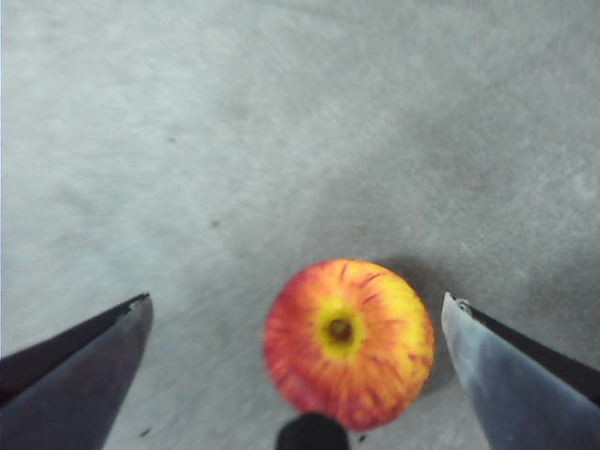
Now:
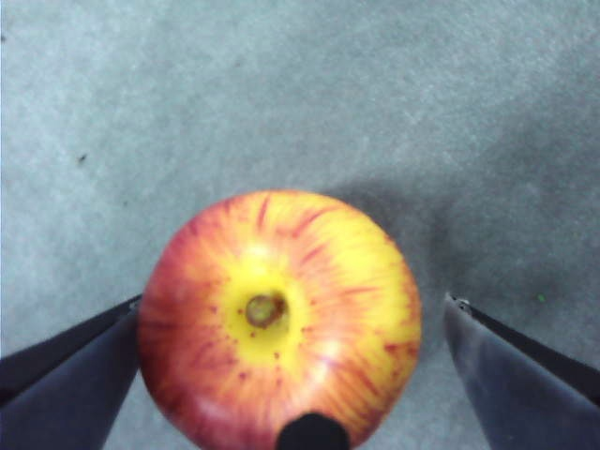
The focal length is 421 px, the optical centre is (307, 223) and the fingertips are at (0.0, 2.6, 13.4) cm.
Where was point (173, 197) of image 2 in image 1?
[274, 254]
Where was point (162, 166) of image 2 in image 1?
[268, 233]
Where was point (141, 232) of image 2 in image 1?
[249, 276]
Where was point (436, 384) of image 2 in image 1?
[446, 406]
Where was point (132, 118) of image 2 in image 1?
[252, 200]
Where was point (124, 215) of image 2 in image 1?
[239, 263]
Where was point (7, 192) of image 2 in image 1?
[162, 241]
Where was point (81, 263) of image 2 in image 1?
[206, 293]
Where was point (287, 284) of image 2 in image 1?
[354, 314]
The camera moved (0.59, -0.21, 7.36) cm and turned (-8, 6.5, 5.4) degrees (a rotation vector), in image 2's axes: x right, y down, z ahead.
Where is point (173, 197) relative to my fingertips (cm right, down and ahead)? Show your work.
In image 1: (274, 254)
Lens distortion: small
Without the rotation = (274, 254) rotated by (8, -6.5, -5.4) degrees = (226, 200)
Parallax in x = 226 − 173 = 53 px
Pixels from centre = 226 − 307 = -81 px
Depth = (focal length × move right − pixels from centre × move ahead) ÷ parallax = (421 × 0.59 − (-81) × 7.36) ÷ 53 = (248.39 − (-596.16)) ÷ 53 = 844.55 ÷ 53 = 15.9 cm
Right of the camera = (x − centre x) × depth ÷ focal length = (173 − 307) × 15.9 ÷ 421 = -5.1 cm
Down from the camera = (y − centre y) × depth ÷ focal length = (197 − 223) × 15.9 ÷ 421 = -1.0 cm
Offset = (right, down, depth) − fingertips = (-5.1, -1.0, 15.9) − (0.0, 2.6, 13.4) = (-5.1, -3.6, 2.5) cm
Between the fingers? no
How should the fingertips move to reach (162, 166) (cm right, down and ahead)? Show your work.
In image 1: (268, 233)
Lens distortion: small
Without the rotation = (268, 233) rotated by (8, -6.5, -5.4) degrees = (217, 180)
Parallax in x = 217 − 162 = 55 px
Pixels from centre = 217 − 307 = -90 px
Depth = (focal length × move right − pixels from centre × move ahead) ÷ parallax = (421 × 0.59 − (-90) × 7.36) ÷ 55 = (248.39 − (-662.4)) ÷ 55 = 910.79 ÷ 55 = 16.6 cm
Right of the camera = (x − centre x) × depth ÷ focal length = (162 − 307) × 16.6 ÷ 421 = -5.7 cm
Down from the camera = (y − centre y) × depth ÷ focal length = (166 − 223) × 16.6 ÷ 421 = -2.2 cm
Offset = (right, down, depth) − fingertips = (-5.7, -2.2, 16.6) − (0.0, 2.6, 13.4) = (-5.7, -4.8, 3.2) cm
Between the fingers? no
